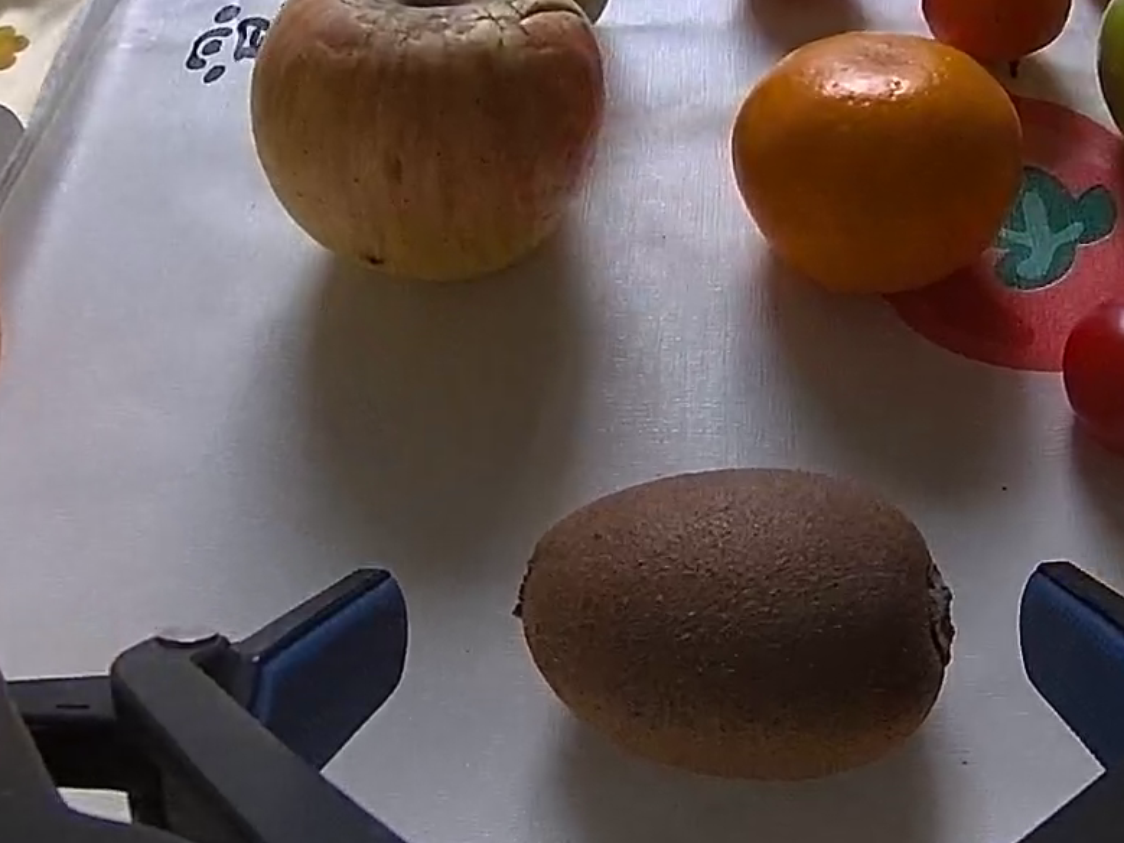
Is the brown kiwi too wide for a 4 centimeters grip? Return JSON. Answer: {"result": true}
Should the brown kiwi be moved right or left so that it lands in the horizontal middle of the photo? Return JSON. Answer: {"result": "left"}
